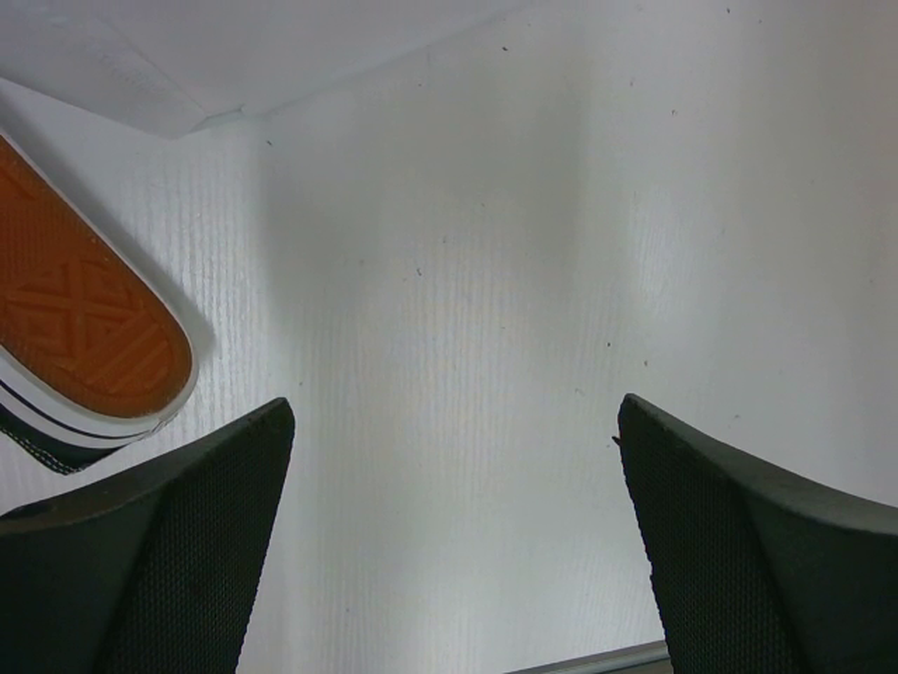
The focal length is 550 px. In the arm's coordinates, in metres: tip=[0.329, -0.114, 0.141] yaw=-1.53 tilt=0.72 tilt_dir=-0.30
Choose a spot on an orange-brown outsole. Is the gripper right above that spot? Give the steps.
Orange-brown outsole: at (82, 322)
Going straight down, the gripper lands at: (380, 324)
Offset right in the picture ≈ -0.113 m
Offset up in the picture ≈ 0.015 m
Picture right, in the arm's axes = (cos(yaw), sin(yaw)) = (cos(-1.53), sin(-1.53)) = (0.041, -0.999)
Picture up, in the arm's axes = (-sin(yaw), cos(yaw)) = (0.999, 0.041)
Move = offset right · picture right + offset up · picture up = -0.113 · (0.041, -0.999) + 0.015 · (0.999, 0.041) = (0.010, 0.114) m
Goal = tip + move = (0.329, -0.114) + (0.010, 0.114) = (0.339, 0.000) m
Length of the move = √(0.010² + 0.114²) = 0.114 m
Lined up (within 0.02 m)? 0.114 ≥ 0.02, so no
